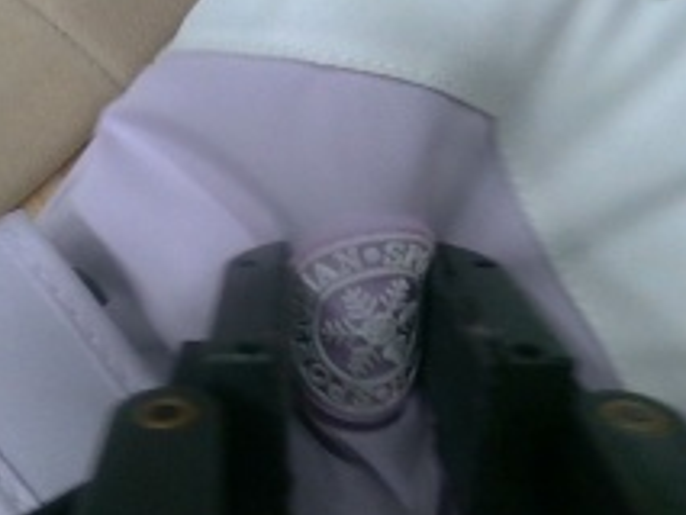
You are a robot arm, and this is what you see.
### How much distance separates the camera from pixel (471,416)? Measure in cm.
Depth: 7.7 cm.

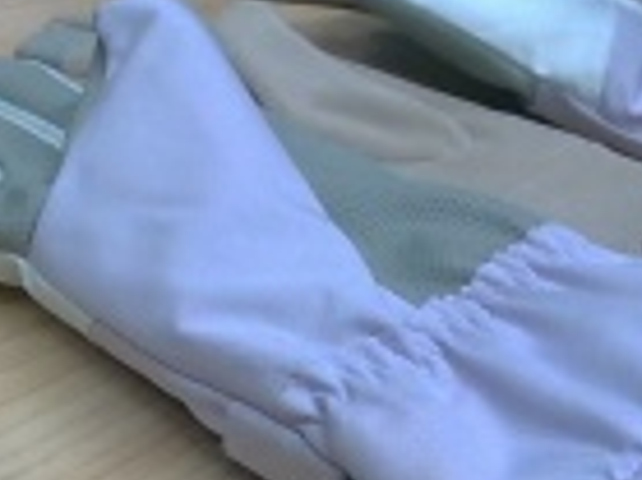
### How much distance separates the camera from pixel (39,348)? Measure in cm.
Depth: 21.7 cm.

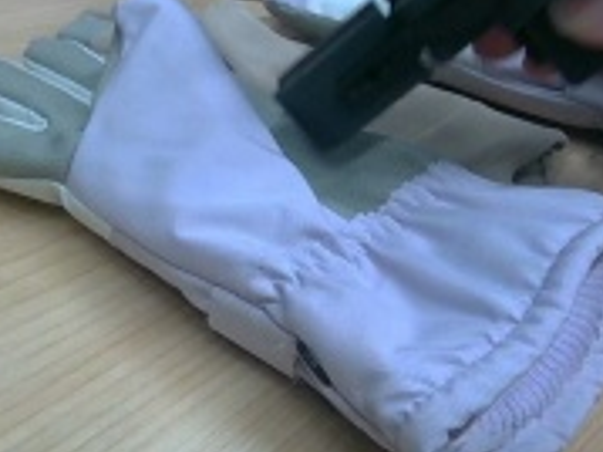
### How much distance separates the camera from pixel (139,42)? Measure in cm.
Depth: 22.7 cm.

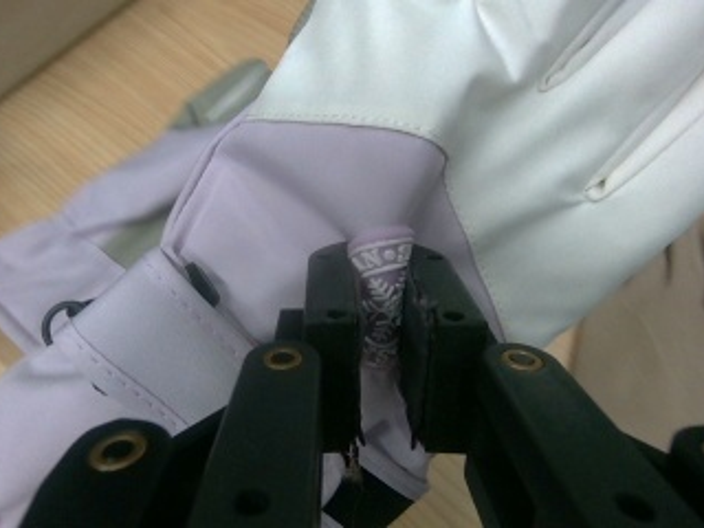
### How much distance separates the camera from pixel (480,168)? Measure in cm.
Depth: 10.1 cm.

